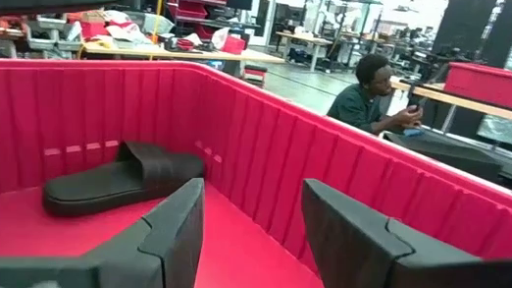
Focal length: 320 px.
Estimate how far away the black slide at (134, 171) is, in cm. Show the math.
True size ≈ 24.8 cm
Edges: (43, 193), (196, 157)
Apparent size = sqrt((196 - 43)^2 + (193 - 157)^2) = 157 px
Distance = focal length * true size / apparent size = 320 * 24.8 / 157 = 50.5 cm
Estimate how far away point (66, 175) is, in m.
0.515
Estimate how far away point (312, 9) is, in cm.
601.7
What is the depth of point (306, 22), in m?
6.105
